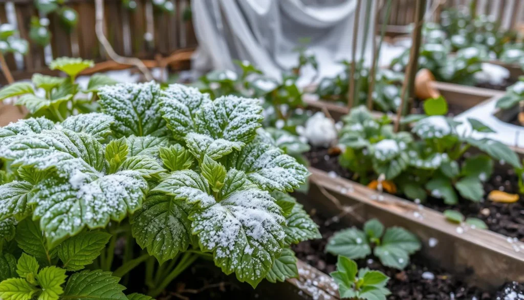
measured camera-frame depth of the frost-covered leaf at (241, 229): 56.9 centimeters
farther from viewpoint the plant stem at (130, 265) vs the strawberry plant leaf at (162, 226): the plant stem
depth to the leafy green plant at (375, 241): 89.2 centimeters
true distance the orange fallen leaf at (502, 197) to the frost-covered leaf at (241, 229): 59.1 centimeters
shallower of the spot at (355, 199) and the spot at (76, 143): the spot at (76, 143)
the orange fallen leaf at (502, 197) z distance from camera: 99.0 centimeters
